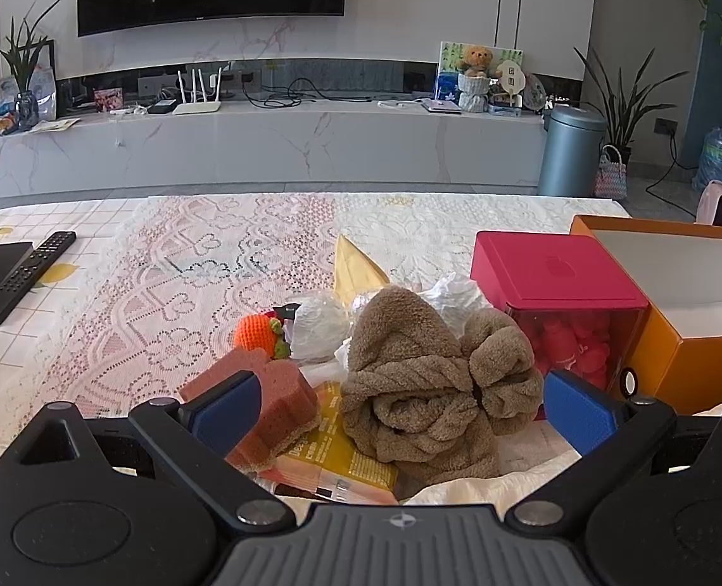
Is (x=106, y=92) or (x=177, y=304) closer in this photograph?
(x=177, y=304)

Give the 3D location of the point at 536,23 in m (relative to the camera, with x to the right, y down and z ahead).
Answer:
(0.782, -1.223, 1.799)

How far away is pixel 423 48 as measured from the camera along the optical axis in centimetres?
186.0

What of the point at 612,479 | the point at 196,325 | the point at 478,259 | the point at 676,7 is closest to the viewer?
the point at 612,479

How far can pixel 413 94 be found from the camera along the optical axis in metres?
1.987

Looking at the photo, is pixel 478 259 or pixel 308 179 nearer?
pixel 478 259

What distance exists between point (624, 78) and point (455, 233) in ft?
6.625

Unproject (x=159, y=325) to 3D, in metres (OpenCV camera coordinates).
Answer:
(-0.209, 0.036, 0.463)

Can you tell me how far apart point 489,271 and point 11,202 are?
2316 mm

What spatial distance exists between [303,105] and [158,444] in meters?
1.923

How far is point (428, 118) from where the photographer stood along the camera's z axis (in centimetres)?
179.5

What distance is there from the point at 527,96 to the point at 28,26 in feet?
7.961

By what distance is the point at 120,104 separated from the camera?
186.0 cm

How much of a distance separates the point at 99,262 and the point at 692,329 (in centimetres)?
75.2

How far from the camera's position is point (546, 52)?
1880mm

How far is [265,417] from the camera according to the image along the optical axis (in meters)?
0.268

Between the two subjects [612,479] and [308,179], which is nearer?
[612,479]

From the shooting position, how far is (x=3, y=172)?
171.9cm

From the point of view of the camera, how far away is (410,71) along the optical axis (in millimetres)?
1923

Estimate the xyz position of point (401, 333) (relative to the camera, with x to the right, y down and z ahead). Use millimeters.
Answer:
(25, 25, 294)

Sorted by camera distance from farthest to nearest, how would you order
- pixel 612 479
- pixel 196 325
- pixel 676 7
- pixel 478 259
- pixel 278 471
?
pixel 676 7 > pixel 196 325 > pixel 478 259 > pixel 278 471 > pixel 612 479

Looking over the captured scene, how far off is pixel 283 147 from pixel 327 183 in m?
0.237

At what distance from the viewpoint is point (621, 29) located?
1.810m
